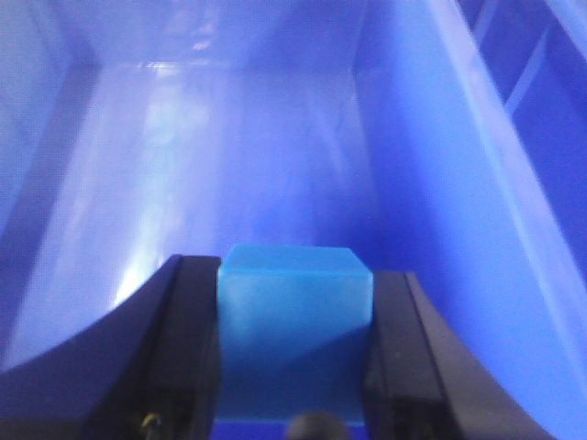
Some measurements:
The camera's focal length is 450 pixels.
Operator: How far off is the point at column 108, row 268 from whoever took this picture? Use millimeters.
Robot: 351 mm.
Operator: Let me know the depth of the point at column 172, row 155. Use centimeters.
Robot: 42.4 cm.
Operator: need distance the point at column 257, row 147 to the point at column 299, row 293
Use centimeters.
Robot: 35.3 cm.
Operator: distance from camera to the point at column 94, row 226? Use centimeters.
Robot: 37.3 cm.
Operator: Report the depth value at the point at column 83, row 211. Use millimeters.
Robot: 381 mm.
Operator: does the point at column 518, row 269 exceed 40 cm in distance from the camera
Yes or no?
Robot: No.
